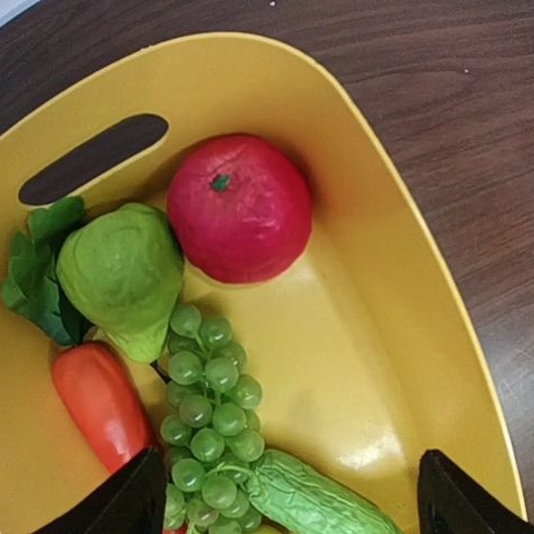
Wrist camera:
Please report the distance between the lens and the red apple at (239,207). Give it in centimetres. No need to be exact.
about 16 cm

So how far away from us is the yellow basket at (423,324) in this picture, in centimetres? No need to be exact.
about 14 cm

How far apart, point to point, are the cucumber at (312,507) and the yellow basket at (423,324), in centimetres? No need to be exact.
about 12 cm

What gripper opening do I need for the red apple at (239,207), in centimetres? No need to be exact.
about 7 cm

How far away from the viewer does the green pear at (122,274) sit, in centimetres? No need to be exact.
about 16 cm

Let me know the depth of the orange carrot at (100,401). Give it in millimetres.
about 186 mm

